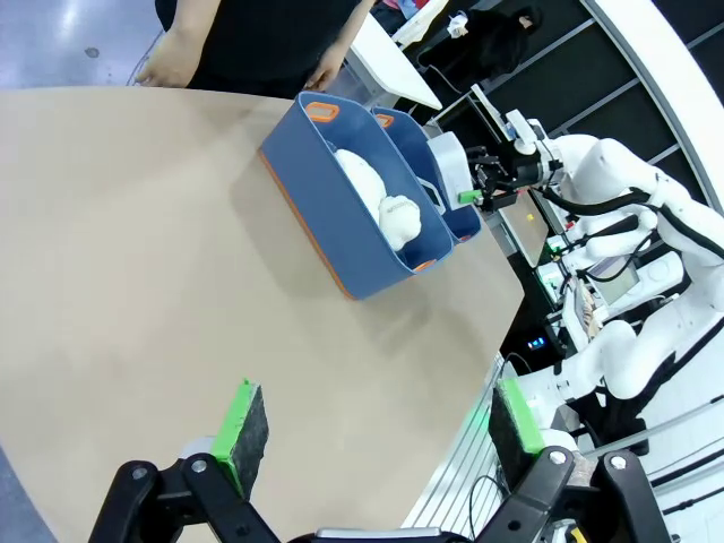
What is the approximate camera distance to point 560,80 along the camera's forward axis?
377.9cm

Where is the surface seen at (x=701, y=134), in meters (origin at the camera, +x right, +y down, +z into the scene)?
(3.393, -1.431, 2.884)

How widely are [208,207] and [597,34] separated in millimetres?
4714

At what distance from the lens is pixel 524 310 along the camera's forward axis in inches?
77.34

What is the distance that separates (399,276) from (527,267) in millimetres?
1639

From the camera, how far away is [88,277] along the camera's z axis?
0.928ft

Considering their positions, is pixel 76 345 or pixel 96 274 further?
pixel 96 274

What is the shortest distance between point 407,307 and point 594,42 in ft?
14.74

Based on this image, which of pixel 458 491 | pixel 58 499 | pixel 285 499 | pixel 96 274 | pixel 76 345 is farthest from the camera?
pixel 458 491

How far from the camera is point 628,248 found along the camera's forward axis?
5.670ft

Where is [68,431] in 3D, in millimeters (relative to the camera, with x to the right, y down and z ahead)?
(-204, 107, 220)

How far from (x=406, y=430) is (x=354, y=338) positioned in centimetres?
13.3

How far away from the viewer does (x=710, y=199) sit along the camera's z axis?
3023 millimetres

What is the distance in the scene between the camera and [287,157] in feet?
1.64

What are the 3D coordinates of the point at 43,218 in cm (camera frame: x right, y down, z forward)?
(-26.6, -4.9, 26.8)

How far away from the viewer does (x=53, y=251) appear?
10.49 inches

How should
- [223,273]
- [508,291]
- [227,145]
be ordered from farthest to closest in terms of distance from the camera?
[508,291] > [227,145] > [223,273]

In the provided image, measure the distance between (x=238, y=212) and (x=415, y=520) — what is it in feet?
1.89

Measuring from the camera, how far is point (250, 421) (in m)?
0.12

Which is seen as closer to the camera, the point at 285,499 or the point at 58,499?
the point at 58,499

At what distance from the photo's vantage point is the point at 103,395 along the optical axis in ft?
0.83

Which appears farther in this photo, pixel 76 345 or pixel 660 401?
pixel 660 401

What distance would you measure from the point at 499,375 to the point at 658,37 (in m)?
4.14
